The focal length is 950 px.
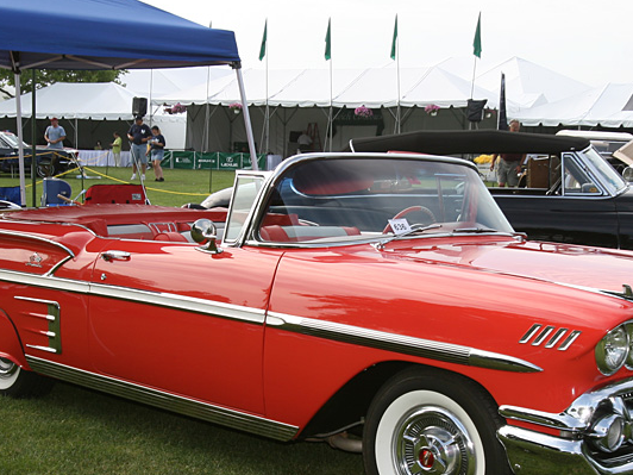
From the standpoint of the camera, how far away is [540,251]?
4.34 metres

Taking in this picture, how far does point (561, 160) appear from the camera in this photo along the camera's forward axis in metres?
8.38

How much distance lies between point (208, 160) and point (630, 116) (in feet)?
49.3

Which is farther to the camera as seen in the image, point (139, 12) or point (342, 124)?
point (342, 124)

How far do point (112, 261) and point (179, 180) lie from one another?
23.4 metres

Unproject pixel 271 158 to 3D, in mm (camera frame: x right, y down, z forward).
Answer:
(-1585, -2799, 34392)

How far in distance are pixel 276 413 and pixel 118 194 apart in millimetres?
3190

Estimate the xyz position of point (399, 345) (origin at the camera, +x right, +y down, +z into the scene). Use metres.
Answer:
(0.31, 0.41, 3.55)

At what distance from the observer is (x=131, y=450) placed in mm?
4726

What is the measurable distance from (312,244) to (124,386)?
1242 mm

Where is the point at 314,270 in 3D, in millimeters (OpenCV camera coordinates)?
(-7, 139, 3952)

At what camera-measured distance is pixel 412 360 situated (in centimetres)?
353

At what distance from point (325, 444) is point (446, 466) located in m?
1.37

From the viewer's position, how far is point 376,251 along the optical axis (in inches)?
166

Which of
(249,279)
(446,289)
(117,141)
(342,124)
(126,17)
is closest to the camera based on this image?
(446,289)

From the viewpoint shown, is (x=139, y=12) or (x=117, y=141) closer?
(x=139, y=12)

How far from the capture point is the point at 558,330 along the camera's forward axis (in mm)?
3164

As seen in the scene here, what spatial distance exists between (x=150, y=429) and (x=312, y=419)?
4.90ft

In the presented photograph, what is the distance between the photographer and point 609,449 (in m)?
3.12

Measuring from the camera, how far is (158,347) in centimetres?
447

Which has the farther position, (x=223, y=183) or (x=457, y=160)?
(x=223, y=183)

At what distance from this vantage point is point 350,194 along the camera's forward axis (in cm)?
452

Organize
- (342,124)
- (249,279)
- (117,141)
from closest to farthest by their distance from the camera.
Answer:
1. (249,279)
2. (117,141)
3. (342,124)
